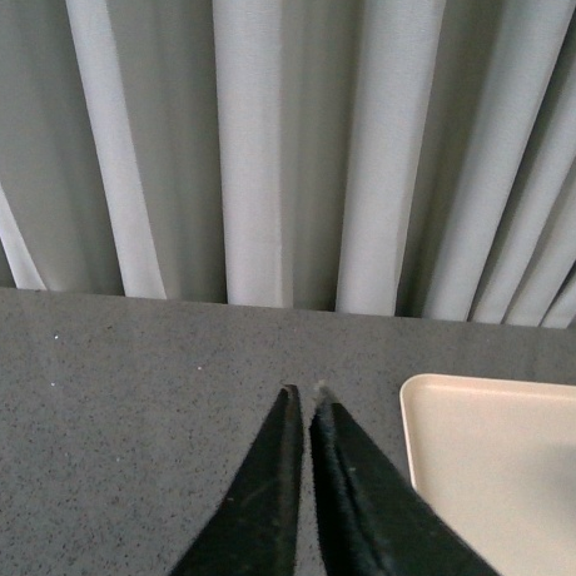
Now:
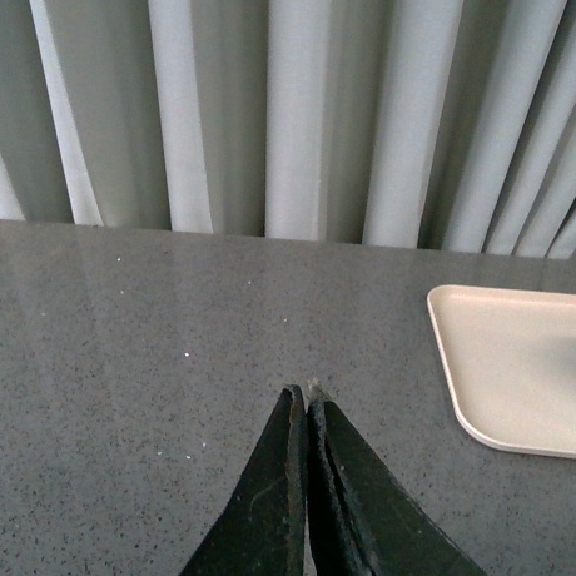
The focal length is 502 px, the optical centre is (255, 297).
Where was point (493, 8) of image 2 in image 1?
[473, 58]
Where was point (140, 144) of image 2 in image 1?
[84, 203]
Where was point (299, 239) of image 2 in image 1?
[263, 306]
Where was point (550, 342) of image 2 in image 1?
[542, 452]
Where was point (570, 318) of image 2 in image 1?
[566, 416]
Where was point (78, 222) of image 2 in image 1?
[19, 286]
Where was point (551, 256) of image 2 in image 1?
[546, 325]
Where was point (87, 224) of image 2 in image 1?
[28, 289]
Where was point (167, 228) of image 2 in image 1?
[120, 290]
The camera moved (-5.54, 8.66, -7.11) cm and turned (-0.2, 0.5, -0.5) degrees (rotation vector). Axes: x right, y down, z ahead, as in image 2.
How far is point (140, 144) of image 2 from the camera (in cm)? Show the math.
Same point in image 1: (84, 203)
Lens distortion: small
Without the rotation = (84, 203) rotated by (0.2, -0.5, 0.5) degrees = (80, 199)
Disparity in x = 80 - 140 = -60 px
Pixels from centre = 80 - 255 = -175 px
Depth = (focal length * move right - pixels from centre * move ahead) / disparity = (502 * (-5.54) - (-175) * (-7.11)) / (-60) = (-2781.08 - 1244.25) / (-60) = -4025.33 / (-60) = 67.1 cm
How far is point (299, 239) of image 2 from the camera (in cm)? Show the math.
Same point in image 1: (263, 306)
Lens distortion: small
Without the rotation = (263, 306) rotated by (0.2, -0.5, 0.5) degrees = (259, 304)
Disparity in y = 304 - 239 = 65 px
Pixels from centre = 304 - 297 = 7 px
Depth = (focal length * move down - pixels from centre * move ahead) / disparity = (502 * 8.66 - 7 * (-7.11)) / 65 = (4347.32 - (-49.77)) / 65 = 4397.09 / 65 = 67.6 cm
